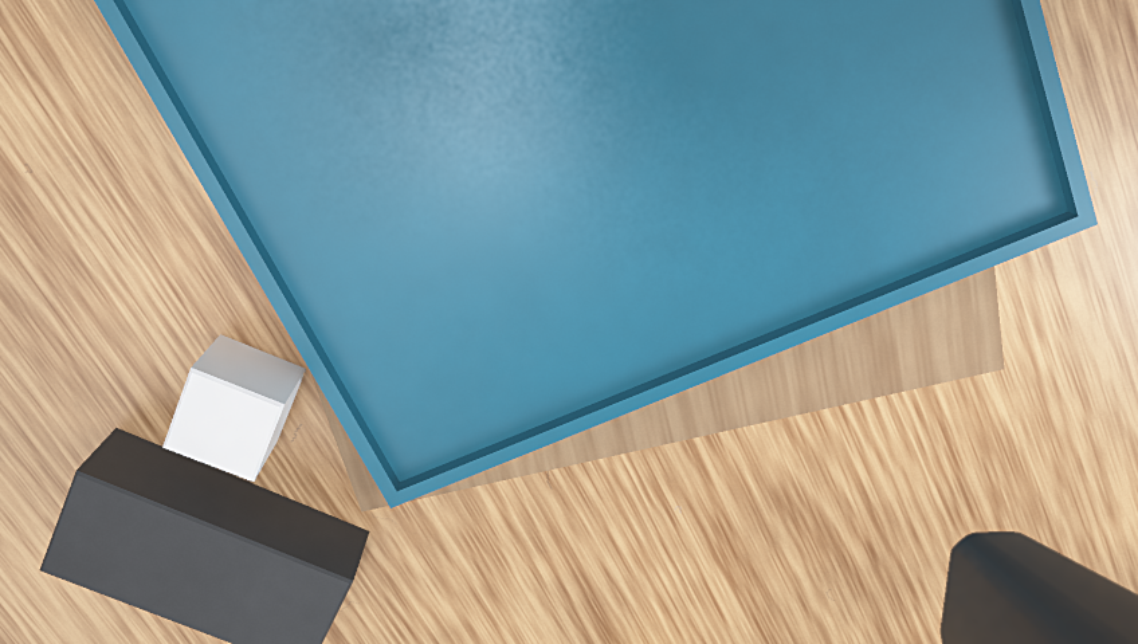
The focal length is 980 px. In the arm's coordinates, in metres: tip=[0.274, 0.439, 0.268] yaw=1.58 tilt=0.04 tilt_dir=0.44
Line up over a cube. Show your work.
Cube: at (234, 407)
Going straight down, the gripper lands at: (528, 132)
Offset right in the picture ≈ -0.105 m
Offset up in the picture ≈ -0.089 m
Picture right, in the arm's axes = (cos(yaw), sin(yaw)) = (cos(1.58), sin(1.58)) = (-0.009, 1.000)
Picture up, in the arm's axes = (-sin(yaw), cos(yaw)) = (-1.000, -0.009)
Move = offset right · picture right + offset up · picture up = -0.105 · (-0.009, 1.000) + (-0.089) · (-1.000, -0.009) = (0.090, -0.104) m
New position = tip + move = (0.274, 0.439) + (0.090, -0.104) = (0.364, 0.335) m
Distance to move = √(0.090² + (-0.104)²) = 0.138 m
Lined up before the move (within 0.02 m)? 0.138 ≥ 0.02, so no
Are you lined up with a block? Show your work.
Block: at (201, 546)
Going straight down, the gripper lands at: (528, 132)
Offset right in the picture ≈ -0.123 m
Offset up in the picture ≈ -0.145 m
Picture right, in the arm's axes = (cos(yaw), sin(yaw)) = (cos(1.58), sin(1.58)) = (-0.009, 1.000)
Picture up, in the arm's axes = (-sin(yaw), cos(yaw)) = (-1.000, -0.009)
Move = offset right · picture right + offset up · picture up = -0.123 · (-0.009, 1.000) + (-0.145) · (-1.000, -0.009) = (0.146, -0.122) m
New position = tip + move = (0.274, 0.439) + (0.146, -0.122) = (0.420, 0.317) m
Distance to move = √(0.146² + (-0.122)²) = 0.190 m
Lined up (within 0.02 m)? 0.190 ≥ 0.02, so no
